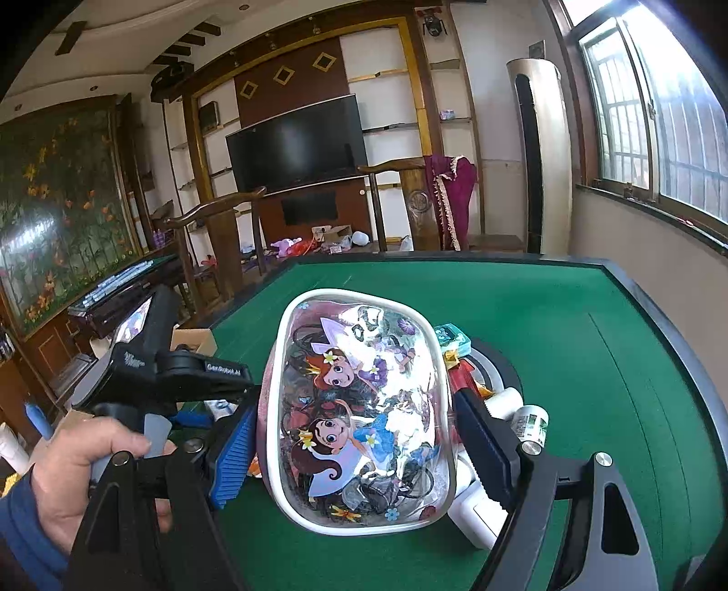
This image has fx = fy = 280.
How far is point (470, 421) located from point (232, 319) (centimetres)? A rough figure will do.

Approximately 52 cm.

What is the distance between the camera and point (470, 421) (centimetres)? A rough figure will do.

9 cm or so.

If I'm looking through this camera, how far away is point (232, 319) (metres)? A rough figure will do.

I'd estimate 0.52 m.

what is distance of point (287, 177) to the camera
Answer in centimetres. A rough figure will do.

210 cm, roughly.

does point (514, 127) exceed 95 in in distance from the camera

Nope.

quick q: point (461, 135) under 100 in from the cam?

Yep.

